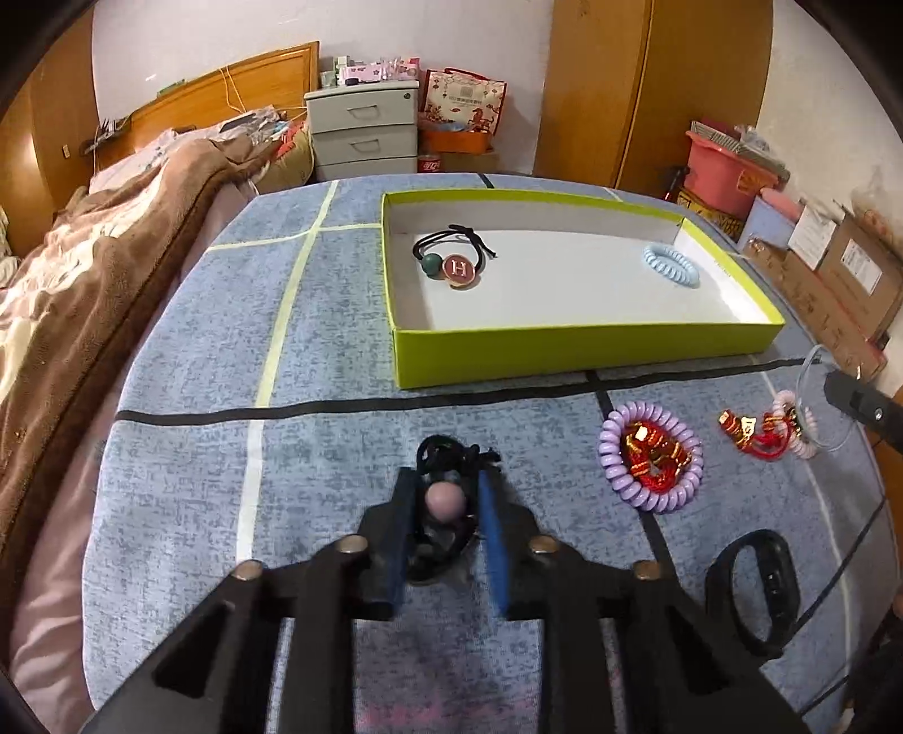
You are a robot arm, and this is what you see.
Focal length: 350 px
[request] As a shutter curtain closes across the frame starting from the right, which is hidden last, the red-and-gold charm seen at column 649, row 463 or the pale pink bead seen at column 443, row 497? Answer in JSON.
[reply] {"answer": "the pale pink bead"}
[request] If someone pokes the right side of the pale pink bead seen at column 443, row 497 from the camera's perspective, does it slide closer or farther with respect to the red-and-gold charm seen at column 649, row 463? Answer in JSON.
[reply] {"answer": "farther"}
